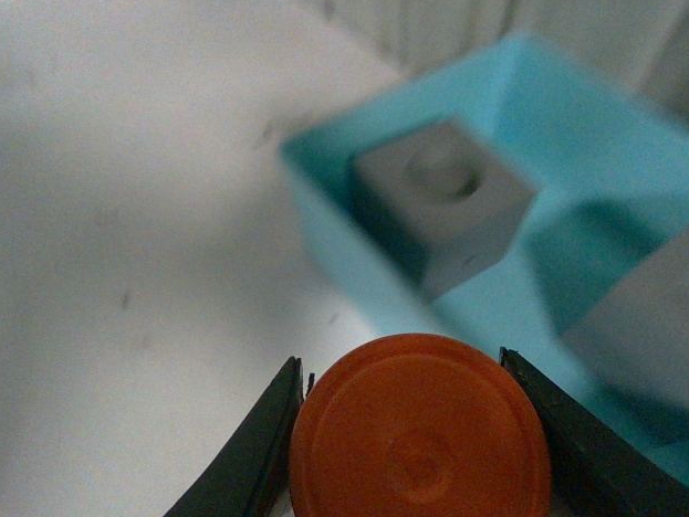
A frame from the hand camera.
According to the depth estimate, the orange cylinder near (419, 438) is 7 cm from the camera.
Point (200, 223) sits 37 cm from the camera.
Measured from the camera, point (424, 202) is 27 cm away.
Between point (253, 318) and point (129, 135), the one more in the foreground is point (253, 318).
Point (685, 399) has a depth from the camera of 23 cm.
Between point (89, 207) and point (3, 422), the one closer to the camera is point (3, 422).
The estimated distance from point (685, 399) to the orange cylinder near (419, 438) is 23 cm.
